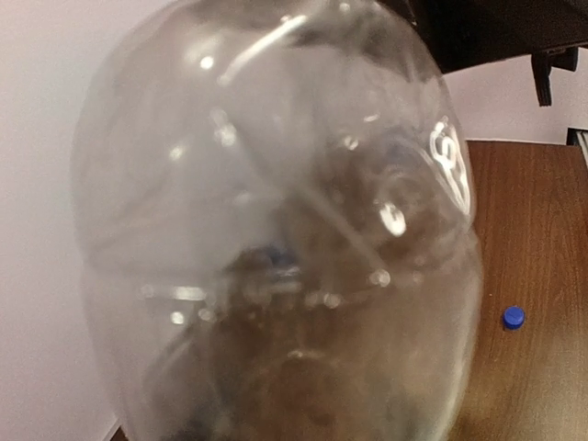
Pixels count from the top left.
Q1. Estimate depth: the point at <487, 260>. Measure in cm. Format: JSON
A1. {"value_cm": 42}

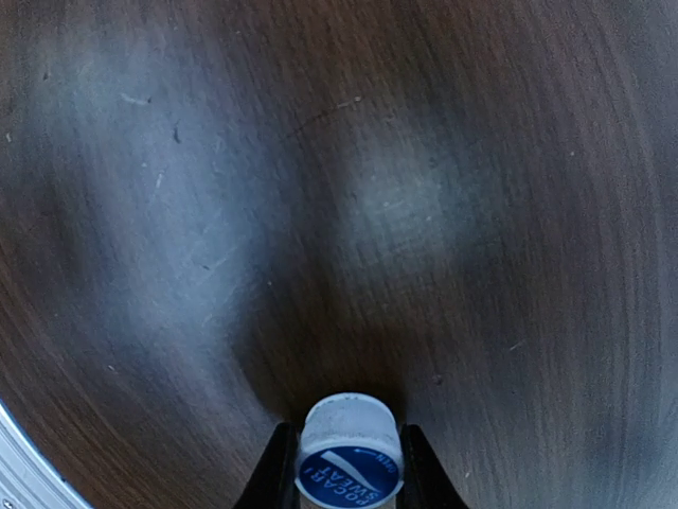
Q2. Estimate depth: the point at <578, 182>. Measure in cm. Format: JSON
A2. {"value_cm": 8}

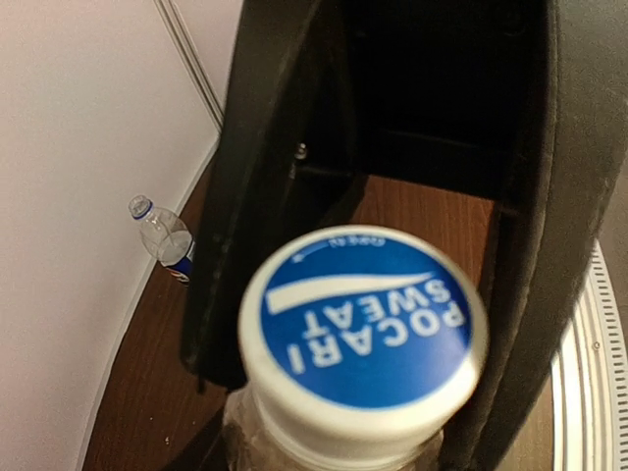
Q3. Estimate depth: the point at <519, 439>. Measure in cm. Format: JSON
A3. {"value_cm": 30}

